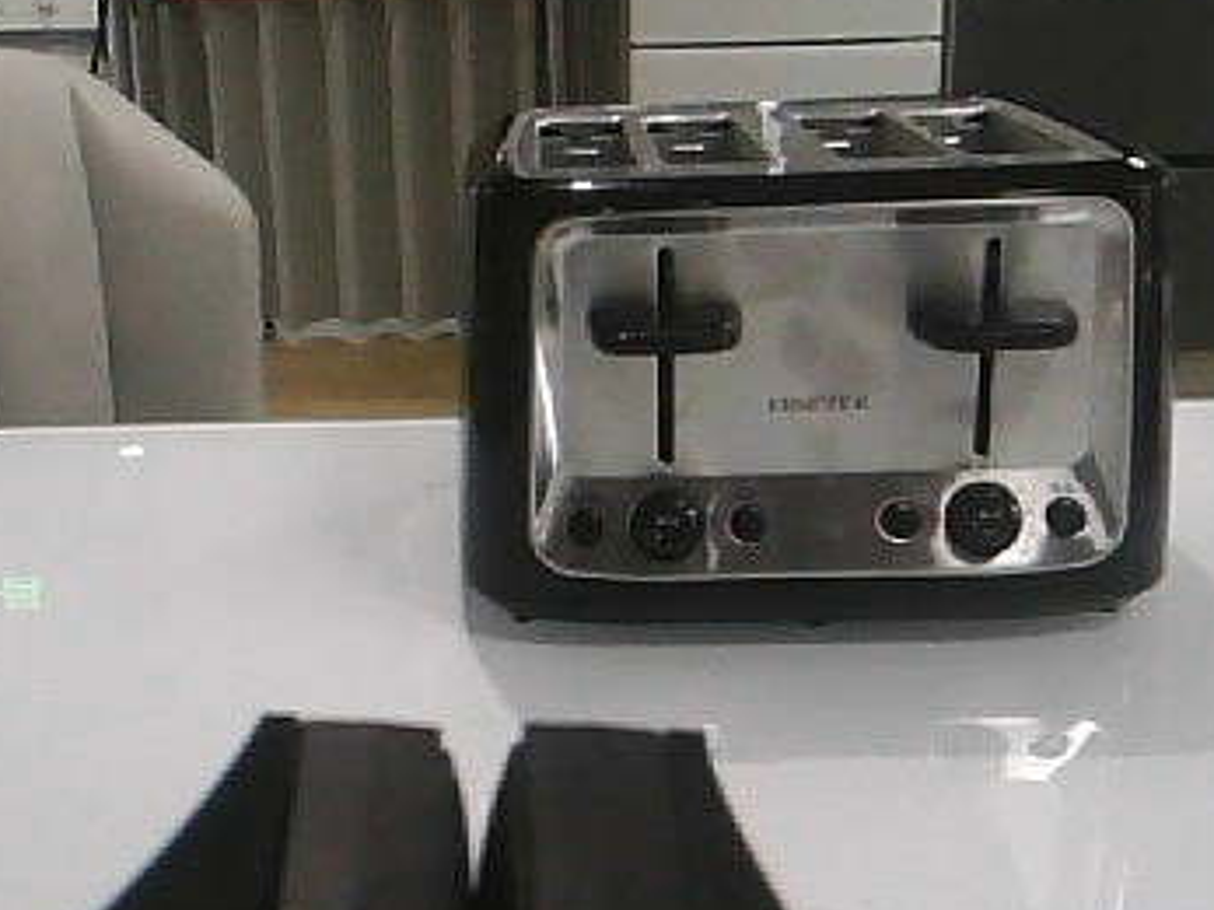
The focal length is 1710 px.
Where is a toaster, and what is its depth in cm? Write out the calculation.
Location: (816, 355)
Opposite edges: (467, 360), (1166, 360)
Size in pixels = 1166 - 467 = 699 px
Real size ≈ 24.9 cm
Depth = focal length × real size / size in pixels = 1710 × 24.9 / 699 = 60.9 cm
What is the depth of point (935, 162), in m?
0.613
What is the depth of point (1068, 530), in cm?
62.3
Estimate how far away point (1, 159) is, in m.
1.594
